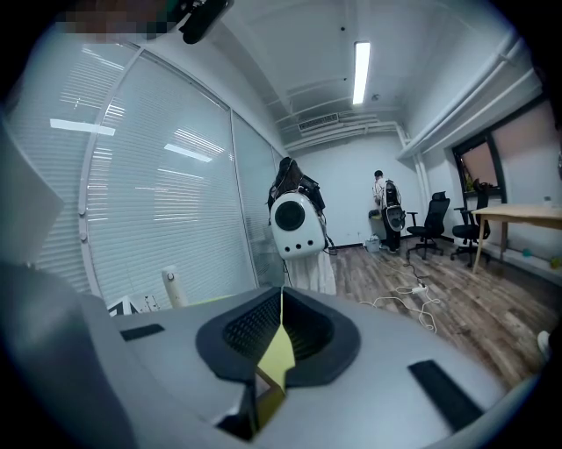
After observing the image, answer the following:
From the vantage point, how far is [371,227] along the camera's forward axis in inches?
106.61

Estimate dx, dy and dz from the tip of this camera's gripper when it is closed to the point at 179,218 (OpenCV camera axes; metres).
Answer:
(-0.572, -0.072, 0.530)

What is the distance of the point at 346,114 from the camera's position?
7.378 feet

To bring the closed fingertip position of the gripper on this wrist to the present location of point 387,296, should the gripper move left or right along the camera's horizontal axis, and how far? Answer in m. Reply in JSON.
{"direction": "right", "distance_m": 1.086}

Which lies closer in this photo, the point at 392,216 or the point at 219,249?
the point at 219,249

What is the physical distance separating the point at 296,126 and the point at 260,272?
124.14 inches

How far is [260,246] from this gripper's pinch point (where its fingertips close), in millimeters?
1293

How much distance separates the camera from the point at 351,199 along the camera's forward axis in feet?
9.252

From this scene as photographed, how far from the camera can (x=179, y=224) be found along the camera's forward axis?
0.633 metres

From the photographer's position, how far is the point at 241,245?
110.0 cm

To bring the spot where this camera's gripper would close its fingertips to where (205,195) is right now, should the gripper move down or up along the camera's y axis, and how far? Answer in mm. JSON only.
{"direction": "up", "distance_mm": 233}

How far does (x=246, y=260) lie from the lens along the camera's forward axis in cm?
111.9

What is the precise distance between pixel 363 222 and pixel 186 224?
10.525 ft

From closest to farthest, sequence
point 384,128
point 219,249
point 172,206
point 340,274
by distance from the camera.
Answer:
point 172,206, point 219,249, point 340,274, point 384,128

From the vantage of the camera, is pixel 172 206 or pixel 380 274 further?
pixel 380 274

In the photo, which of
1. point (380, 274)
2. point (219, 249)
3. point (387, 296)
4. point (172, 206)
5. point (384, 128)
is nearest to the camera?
point (172, 206)

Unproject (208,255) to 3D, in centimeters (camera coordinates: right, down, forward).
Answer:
(-47.9, 21.8, 78.2)

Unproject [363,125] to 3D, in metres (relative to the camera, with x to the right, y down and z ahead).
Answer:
(1.744, -2.063, 2.185)

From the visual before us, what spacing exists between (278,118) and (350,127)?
158.4 centimetres

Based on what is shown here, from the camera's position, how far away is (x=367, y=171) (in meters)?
2.623

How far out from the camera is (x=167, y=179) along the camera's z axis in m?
0.579

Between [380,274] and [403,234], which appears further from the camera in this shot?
[403,234]

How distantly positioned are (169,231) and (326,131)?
3.168m

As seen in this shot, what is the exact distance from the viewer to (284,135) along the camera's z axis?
114.31 inches

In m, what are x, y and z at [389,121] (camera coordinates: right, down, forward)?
(2.405, -2.268, 2.035)

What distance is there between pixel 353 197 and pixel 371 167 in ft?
2.749

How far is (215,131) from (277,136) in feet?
6.320
